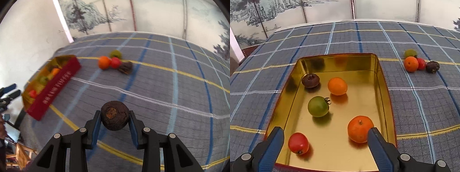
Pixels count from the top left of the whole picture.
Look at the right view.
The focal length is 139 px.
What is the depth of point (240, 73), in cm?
41.9
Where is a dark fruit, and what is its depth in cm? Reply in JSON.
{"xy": [311, 81], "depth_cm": 28.9}
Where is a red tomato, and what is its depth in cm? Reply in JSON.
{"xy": [298, 143], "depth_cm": 18.4}
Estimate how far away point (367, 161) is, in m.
0.176
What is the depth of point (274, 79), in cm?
35.3
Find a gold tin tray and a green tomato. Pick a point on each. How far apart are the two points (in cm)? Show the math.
Gold tin tray: at (383, 84), depth ≈ 22.4 cm
Green tomato: at (318, 106), depth ≈ 22.6 cm
Offset across the image ≈ 11.7 cm
Depth offset = 22.6 − 22.4 = 0.2 cm
Total distance = √(offset across the image² + depth offset²) = √(11.7² + 0.2²) = 11.7 cm
